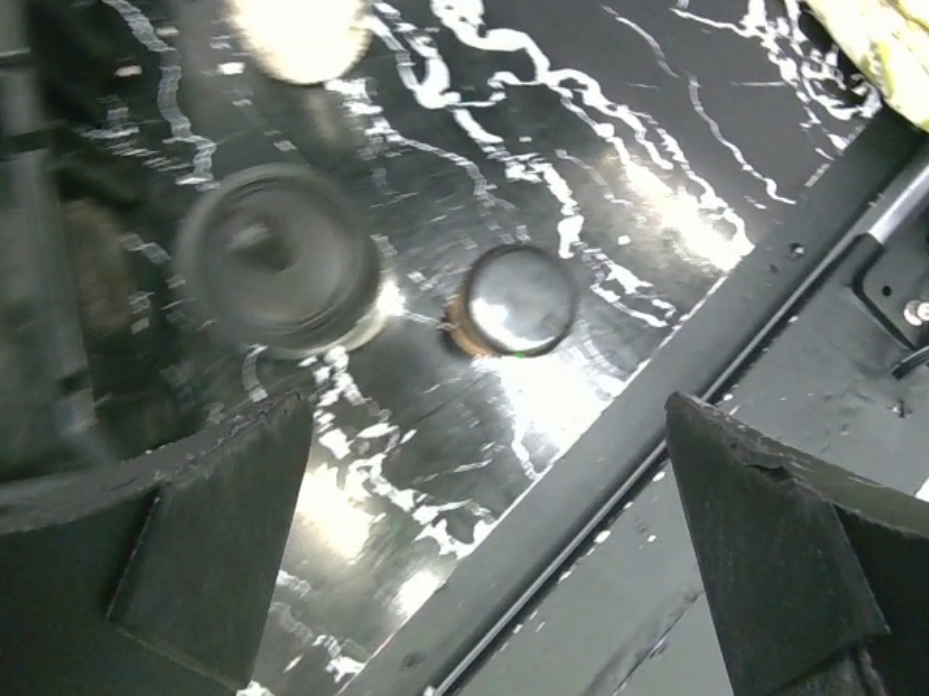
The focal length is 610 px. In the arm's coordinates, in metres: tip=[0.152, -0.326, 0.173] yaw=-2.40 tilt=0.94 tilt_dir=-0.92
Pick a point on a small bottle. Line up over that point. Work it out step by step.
Small bottle: pixel (296, 2)
Spot straight below the gripper: (454, 385)
Error right in the image ≈ -0.069 m
Error up in the image ≈ 0.150 m
Image right, in the arm's axes = (cos(yaw), sin(yaw)) = (cos(-2.40), sin(-2.40)) = (-0.737, -0.675)
Image up, in the arm's axes = (-sin(yaw), cos(yaw)) = (0.675, -0.737)
Move = error right × image right + error up × image up = -0.069 × (-0.737, -0.675) + 0.150 × (0.675, -0.737) = (0.152, -0.064) m
Target = tip + move = (0.152, -0.326) + (0.152, -0.064) = (0.304, -0.390) m
Distance to move = √(0.152² + (-0.064)²) = 0.165 m
Lined up already (within 0.02 m)? 0.165 ≥ 0.02, so no
